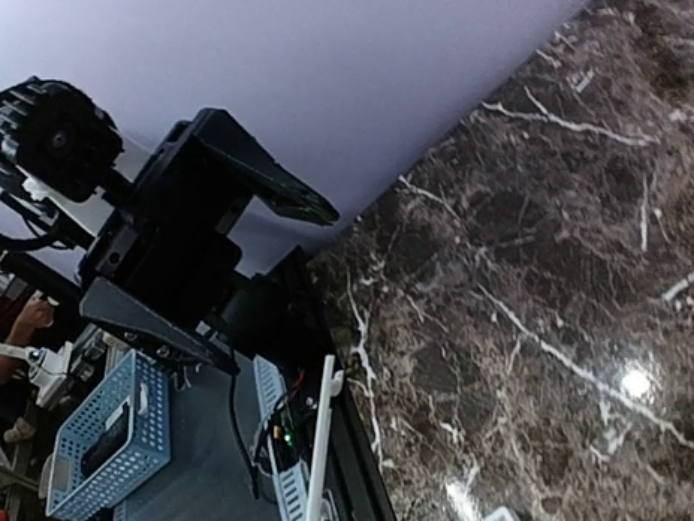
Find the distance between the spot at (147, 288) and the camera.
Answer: 24 cm.
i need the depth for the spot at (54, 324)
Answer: 127 cm.
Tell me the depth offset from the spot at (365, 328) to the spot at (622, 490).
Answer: -29 cm.
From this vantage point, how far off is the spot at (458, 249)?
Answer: 57 cm.
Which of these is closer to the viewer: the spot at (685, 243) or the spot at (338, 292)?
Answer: The spot at (685, 243).
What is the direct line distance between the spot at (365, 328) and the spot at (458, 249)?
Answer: 14 cm.
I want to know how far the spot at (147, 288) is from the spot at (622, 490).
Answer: 34 cm.
